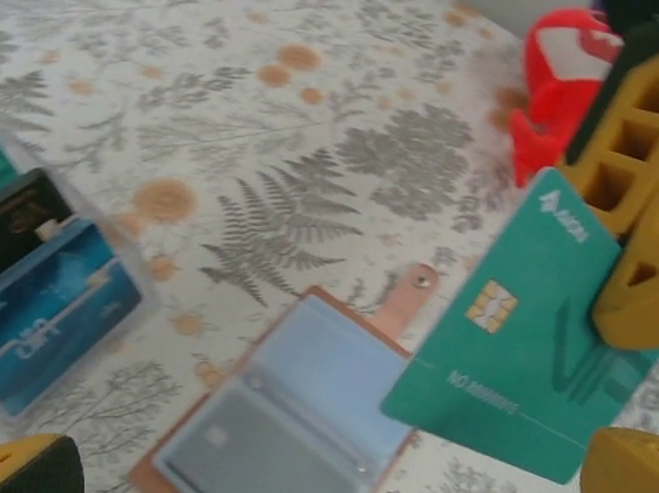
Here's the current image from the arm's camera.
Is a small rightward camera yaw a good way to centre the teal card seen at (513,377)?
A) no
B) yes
B
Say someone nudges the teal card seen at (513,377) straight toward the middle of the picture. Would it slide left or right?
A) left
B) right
A
